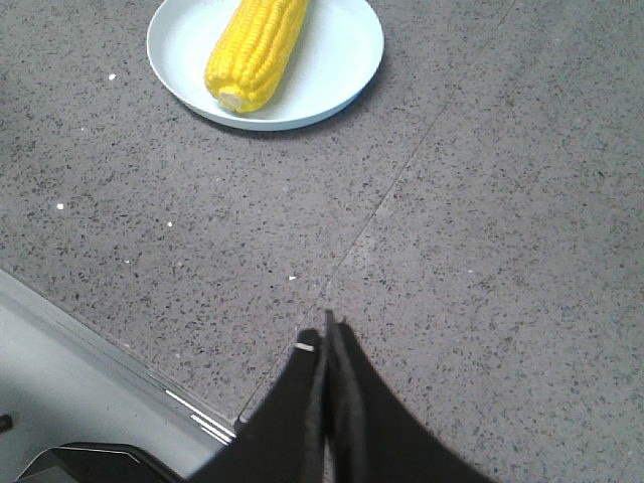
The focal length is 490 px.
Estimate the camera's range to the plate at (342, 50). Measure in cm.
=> Roughly 41.1 cm.
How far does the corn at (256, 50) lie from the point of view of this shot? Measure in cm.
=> About 34.3 cm.
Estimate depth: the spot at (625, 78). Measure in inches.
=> Roughly 16.3 in from the viewpoint.
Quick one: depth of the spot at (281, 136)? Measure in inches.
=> I'd say 14.3 in.
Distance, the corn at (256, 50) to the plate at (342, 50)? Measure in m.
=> Best guess: 0.096 m.
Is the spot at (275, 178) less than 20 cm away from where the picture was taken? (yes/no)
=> no
